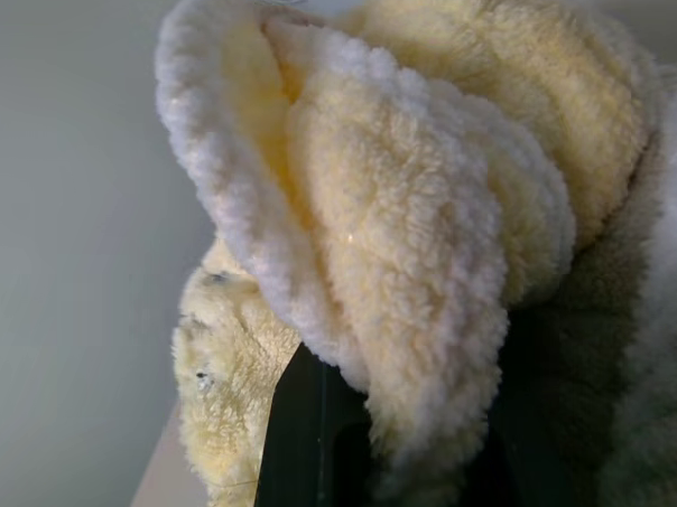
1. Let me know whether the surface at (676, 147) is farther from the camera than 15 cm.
No.
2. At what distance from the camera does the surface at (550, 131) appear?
7.5 cm.
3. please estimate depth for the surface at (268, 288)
6.1 cm.
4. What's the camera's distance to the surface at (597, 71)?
7.7 cm.
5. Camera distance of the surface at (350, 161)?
5.9 cm.
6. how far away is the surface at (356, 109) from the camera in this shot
6.3 cm.
